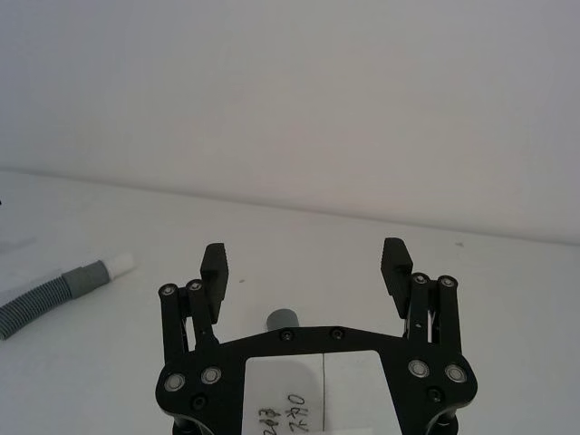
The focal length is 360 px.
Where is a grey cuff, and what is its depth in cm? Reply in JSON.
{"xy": [283, 319], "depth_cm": 29.7}
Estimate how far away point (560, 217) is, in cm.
44.3
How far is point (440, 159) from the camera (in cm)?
42.9
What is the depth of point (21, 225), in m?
0.430
